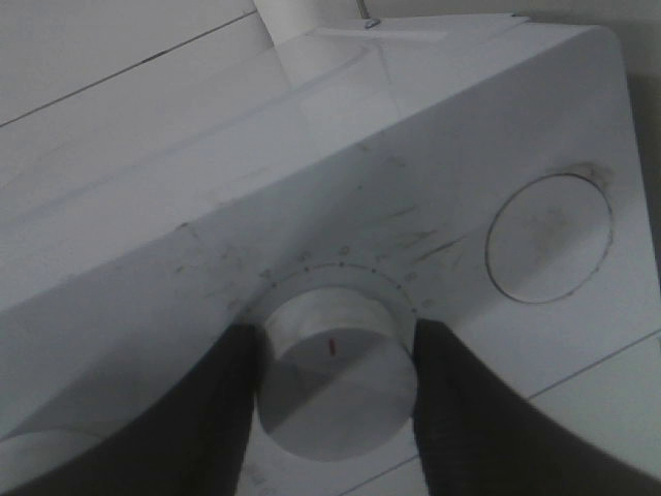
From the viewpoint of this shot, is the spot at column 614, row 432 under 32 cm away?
Yes.
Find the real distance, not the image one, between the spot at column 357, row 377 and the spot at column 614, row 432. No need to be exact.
10 cm.
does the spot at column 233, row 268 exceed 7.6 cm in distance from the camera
Yes.
